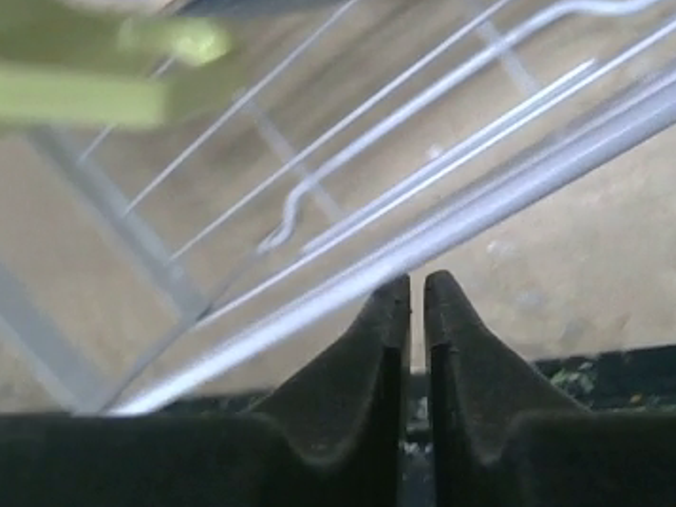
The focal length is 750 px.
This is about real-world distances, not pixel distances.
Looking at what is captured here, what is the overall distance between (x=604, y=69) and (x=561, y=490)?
0.22 m

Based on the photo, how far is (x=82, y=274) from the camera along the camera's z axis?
42.4cm

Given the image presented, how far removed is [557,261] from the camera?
0.28 m

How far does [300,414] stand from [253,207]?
0.854ft

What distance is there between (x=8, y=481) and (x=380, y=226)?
0.901 ft

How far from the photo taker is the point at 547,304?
0.943 feet

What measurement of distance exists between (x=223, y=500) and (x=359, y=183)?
0.27 m

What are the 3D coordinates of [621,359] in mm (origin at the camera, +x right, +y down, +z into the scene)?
(112, 42, 286)

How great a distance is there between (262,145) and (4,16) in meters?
0.13

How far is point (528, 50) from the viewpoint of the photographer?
23.9 centimetres

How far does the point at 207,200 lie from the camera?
1.139 feet

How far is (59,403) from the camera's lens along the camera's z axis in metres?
0.51

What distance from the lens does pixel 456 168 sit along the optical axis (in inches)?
10.85

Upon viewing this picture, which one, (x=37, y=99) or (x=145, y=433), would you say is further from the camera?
(x=37, y=99)

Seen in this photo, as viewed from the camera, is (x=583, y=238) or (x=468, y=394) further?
(x=583, y=238)

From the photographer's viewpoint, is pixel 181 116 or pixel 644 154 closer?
pixel 181 116

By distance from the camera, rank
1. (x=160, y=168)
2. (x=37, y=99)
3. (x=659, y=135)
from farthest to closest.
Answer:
(x=160, y=168)
(x=659, y=135)
(x=37, y=99)

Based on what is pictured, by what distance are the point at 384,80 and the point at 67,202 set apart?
0.667 ft

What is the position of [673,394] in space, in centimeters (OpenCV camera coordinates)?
(13.1, 5.5, 28.2)

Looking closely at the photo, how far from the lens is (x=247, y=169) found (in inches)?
12.84

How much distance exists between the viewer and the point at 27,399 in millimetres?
528

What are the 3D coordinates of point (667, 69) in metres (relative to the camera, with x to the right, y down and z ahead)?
(0.100, -0.056, 0.215)

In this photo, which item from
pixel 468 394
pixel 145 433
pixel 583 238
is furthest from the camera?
pixel 583 238
